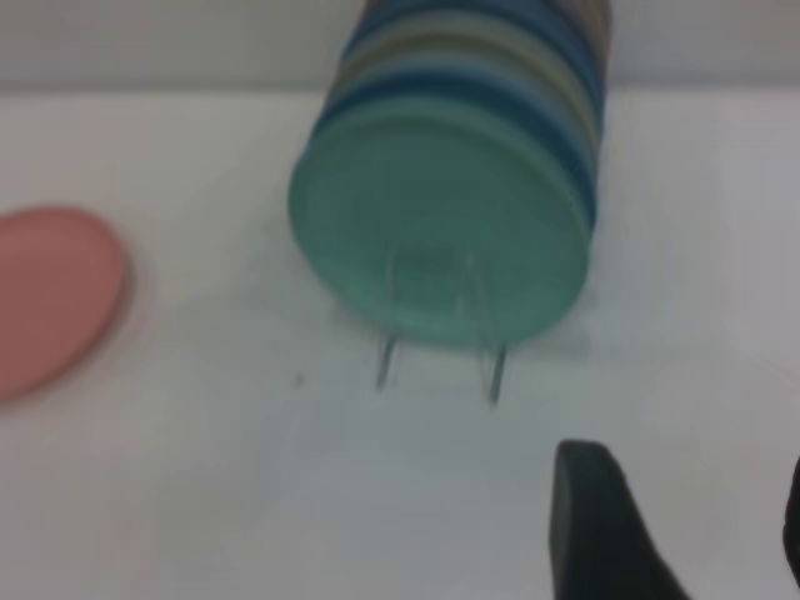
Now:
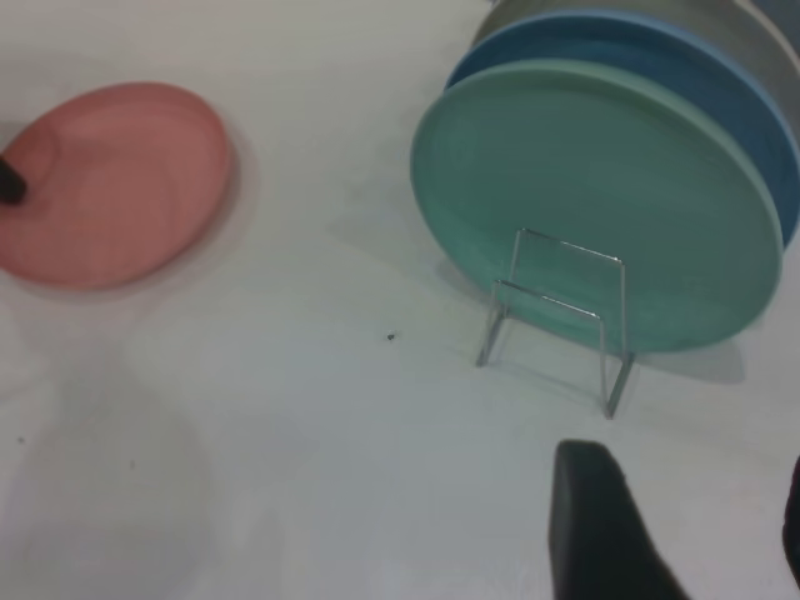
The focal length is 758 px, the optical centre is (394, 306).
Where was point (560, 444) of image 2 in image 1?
[459, 433]
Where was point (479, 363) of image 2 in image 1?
[379, 384]
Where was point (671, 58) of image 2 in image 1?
[472, 97]
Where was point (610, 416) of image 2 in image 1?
[495, 404]
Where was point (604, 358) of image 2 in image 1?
[481, 358]
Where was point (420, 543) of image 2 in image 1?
[356, 541]
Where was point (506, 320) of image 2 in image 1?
[396, 343]
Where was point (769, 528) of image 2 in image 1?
[637, 460]
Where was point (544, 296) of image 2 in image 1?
[422, 314]
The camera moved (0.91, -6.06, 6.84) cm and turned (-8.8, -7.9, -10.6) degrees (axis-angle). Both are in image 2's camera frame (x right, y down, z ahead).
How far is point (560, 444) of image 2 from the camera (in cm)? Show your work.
Same point in image 1: (459, 433)
Lens distortion: small
Corrected for the turn = (459, 433) rotated by (8.8, 7.9, 10.6) degrees = (550, 337)
Disparity in y = 337 − 444 = -107 px
Pixels from centre = 337 − 306 = 31 px
Depth = (focal length × move down − pixels from centre × move ahead) ÷ disparity = (758 × (-6.06) − 31 × 6.84) ÷ (-107) = (-4593.48 − 212.04) ÷ (-107) = -4805.52 ÷ (-107) = 44.9 cm
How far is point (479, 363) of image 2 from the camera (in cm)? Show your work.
Same point in image 1: (379, 384)
Lens distortion: small
Corrected for the turn = (379, 384) rotated by (8.8, 7.9, 10.6) degrees = (480, 273)
Disparity in y = 273 − 363 = -90 px
Pixels from centre = 273 − 306 = -33 px
Depth = (focal length × move down − pixels from centre × move ahead) ÷ disparity = (758 × (-6.06) − (-33) × 6.84) ÷ (-90) = (-4593.48 − (-225.72)) ÷ (-90) = -4367.76 ÷ (-90) = 48.5 cm
